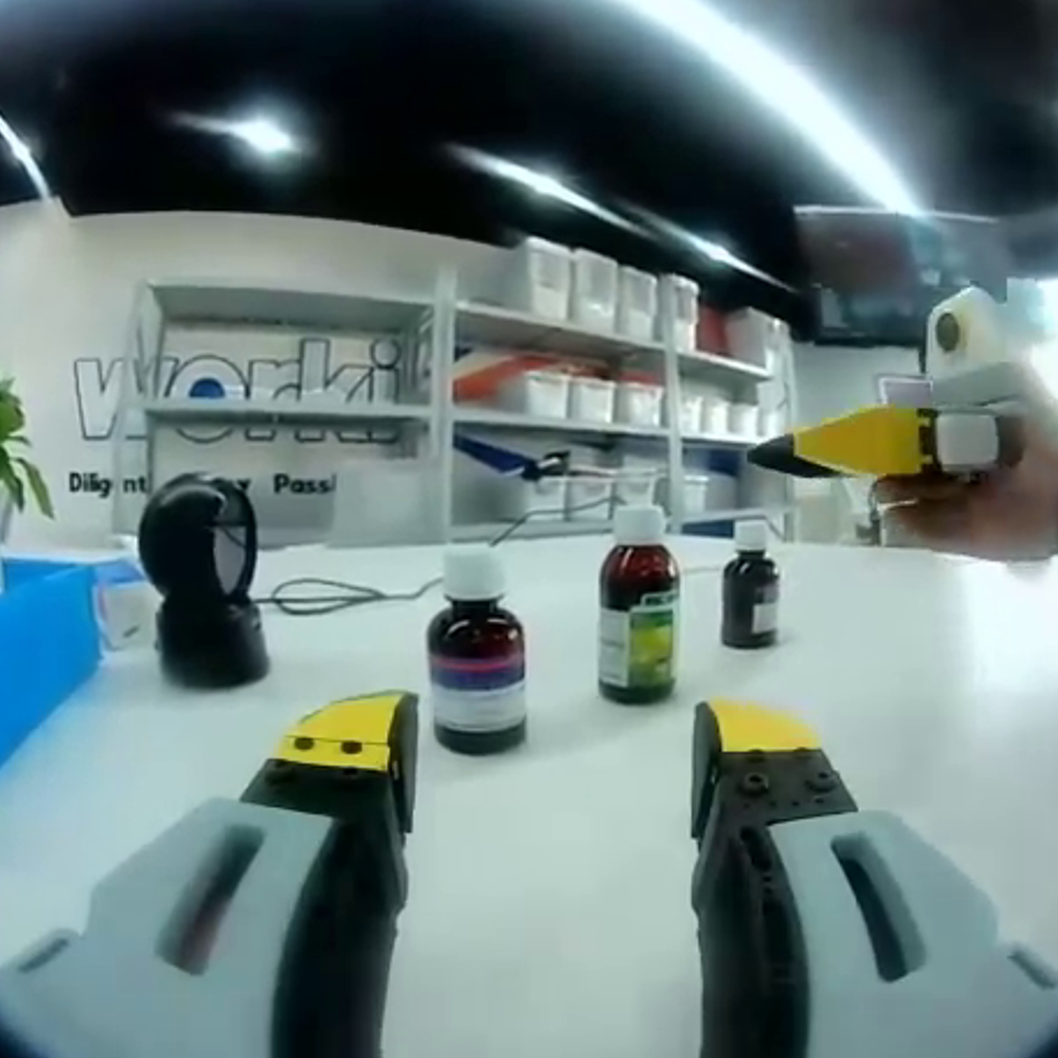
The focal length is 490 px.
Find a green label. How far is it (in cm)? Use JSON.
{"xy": [634, 622], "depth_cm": 27.3}
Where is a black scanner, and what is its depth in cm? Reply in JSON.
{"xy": [203, 581], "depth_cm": 25.9}
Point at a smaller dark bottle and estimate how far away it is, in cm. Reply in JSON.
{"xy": [750, 585], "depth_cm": 35.5}
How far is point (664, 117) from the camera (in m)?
1.906
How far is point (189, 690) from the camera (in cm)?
24.2
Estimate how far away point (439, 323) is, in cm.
212.3
